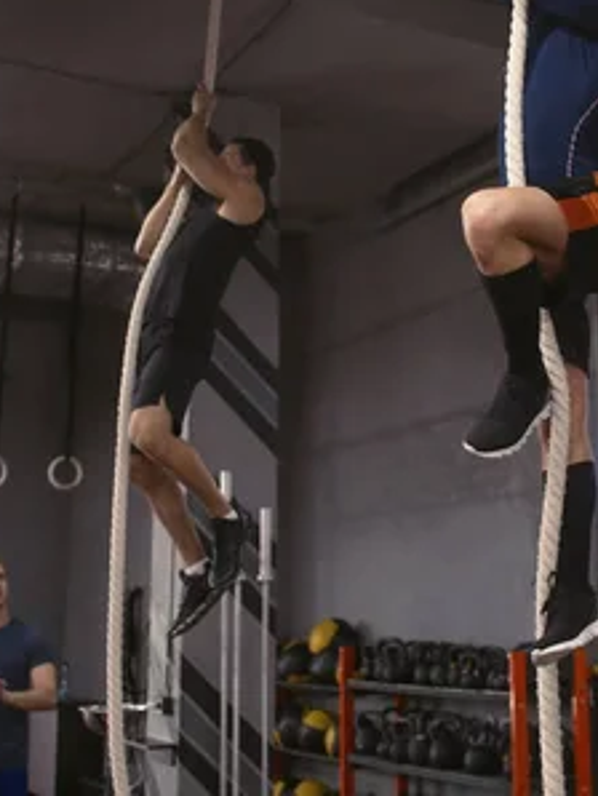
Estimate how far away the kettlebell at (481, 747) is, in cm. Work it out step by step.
Opposite edges: (484, 719), (484, 776)
Actual span ≈ 28.1 cm
Span in pixels = 776 - 719 = 57 px
Focal length ≈ 1270 px
Depth = focal length × actual span / span in pixels = 1270 × 28.1 / 57 = 626.1 cm
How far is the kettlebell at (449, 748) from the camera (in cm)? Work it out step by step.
Opposite edges: (446, 720), (446, 769)
Actual span ≈ 25.1 cm
Span in pixels = 769 - 720 = 49 px
Depth = focal length × actual span / span in pixels = 1270 × 25.1 / 49 = 650.6 cm
